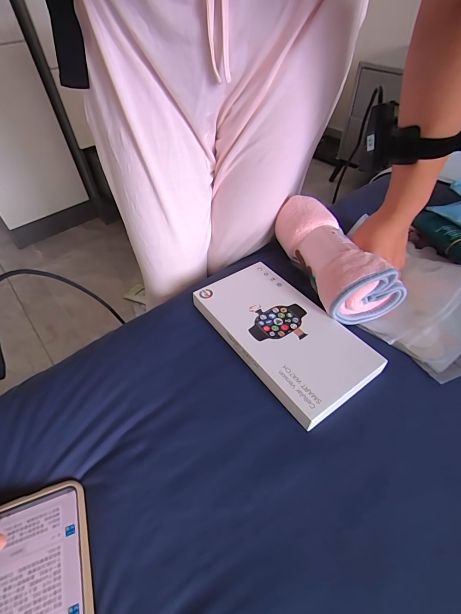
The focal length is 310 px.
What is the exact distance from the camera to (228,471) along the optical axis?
10.73 inches

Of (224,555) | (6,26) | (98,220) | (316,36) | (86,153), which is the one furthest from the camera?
(98,220)

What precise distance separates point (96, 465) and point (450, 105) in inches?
17.89

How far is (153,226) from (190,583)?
1.216 ft

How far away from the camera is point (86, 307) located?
1.00 m

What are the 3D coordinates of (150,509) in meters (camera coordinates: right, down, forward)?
(-0.067, 0.168, 0.252)

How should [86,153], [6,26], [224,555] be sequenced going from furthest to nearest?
[86,153], [6,26], [224,555]

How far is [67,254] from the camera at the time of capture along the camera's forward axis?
3.829 feet

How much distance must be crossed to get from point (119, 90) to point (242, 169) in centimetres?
16.6

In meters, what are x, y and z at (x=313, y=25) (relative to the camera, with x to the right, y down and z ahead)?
(0.082, -0.282, 0.313)

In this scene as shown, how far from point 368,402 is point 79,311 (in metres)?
0.92

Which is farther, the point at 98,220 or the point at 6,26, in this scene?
the point at 98,220

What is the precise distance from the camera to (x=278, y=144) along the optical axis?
37.9 cm

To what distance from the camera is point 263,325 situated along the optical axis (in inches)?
14.23

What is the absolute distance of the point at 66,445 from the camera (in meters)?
0.29

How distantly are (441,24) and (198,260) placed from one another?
33.8 cm

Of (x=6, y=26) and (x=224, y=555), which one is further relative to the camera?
(x=6, y=26)

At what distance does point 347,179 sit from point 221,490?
1.32 metres

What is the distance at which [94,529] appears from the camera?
25.0 centimetres

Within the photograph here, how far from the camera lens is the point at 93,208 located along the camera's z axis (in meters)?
1.27

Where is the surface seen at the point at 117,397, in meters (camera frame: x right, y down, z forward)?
(-0.119, 0.095, 0.321)

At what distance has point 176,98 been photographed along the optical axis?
1.139 feet

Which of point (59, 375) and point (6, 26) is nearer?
point (59, 375)
